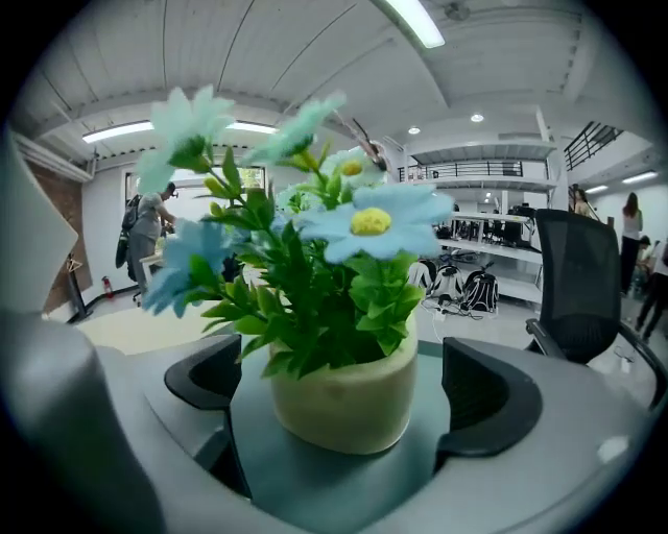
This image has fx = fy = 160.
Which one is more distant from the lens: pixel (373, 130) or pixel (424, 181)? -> pixel (373, 130)
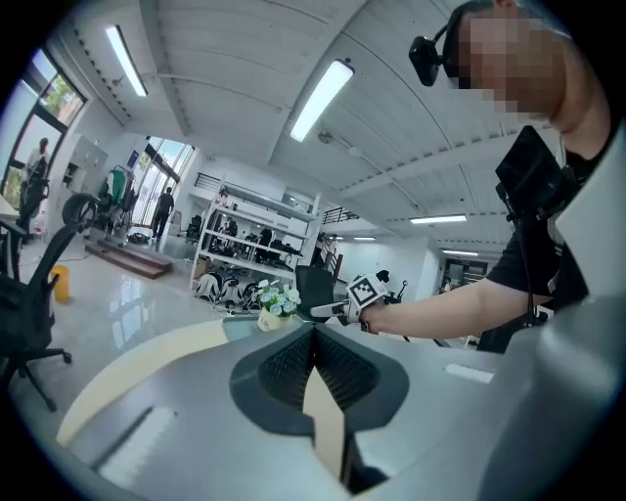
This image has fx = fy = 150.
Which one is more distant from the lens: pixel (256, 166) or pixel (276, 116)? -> pixel (256, 166)
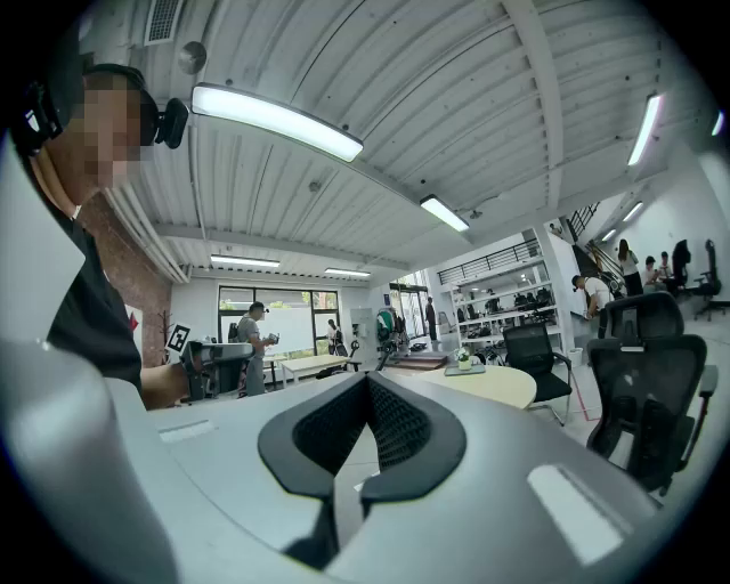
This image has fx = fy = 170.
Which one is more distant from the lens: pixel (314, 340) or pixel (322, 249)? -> pixel (314, 340)
